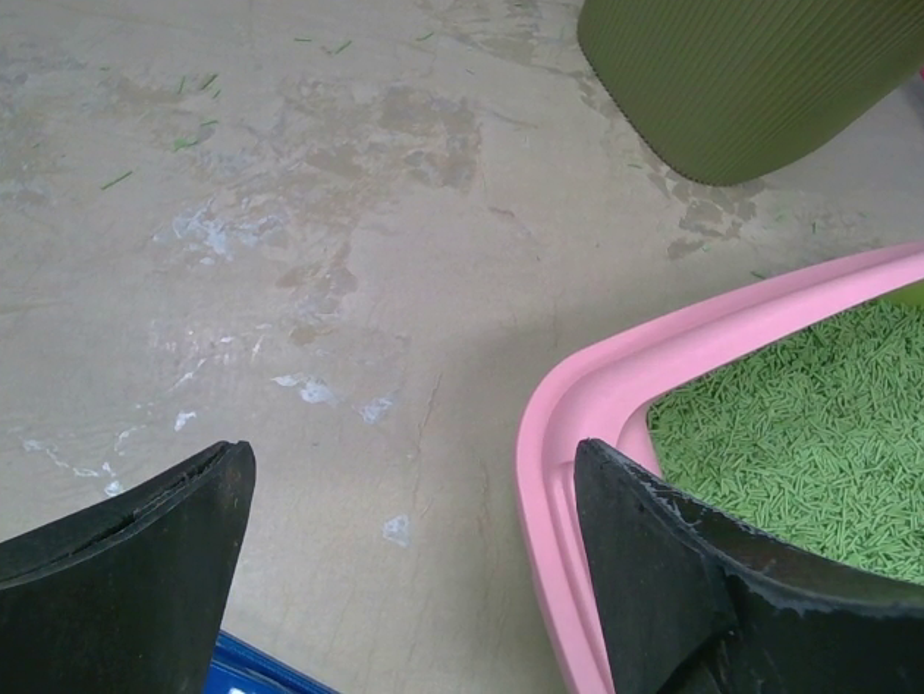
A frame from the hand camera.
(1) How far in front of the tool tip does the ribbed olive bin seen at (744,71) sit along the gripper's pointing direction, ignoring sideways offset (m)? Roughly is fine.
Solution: 0.30 m
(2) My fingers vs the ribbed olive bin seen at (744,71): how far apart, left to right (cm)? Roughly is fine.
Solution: right: 19 cm
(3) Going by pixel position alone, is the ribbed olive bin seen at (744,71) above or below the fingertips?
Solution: above
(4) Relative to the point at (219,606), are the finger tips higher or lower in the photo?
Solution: higher
